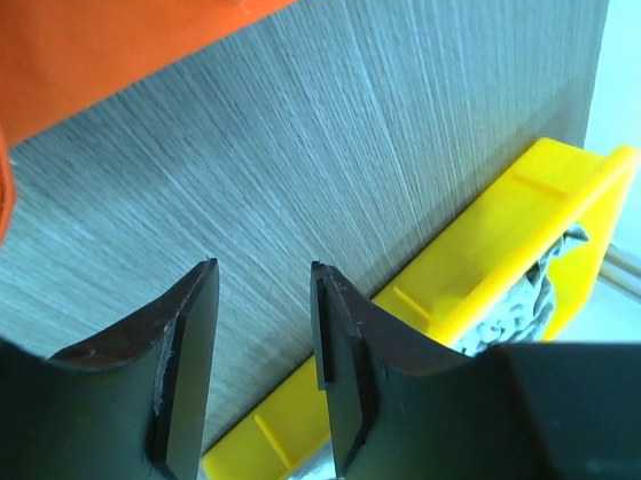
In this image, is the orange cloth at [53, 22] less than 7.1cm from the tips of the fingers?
no
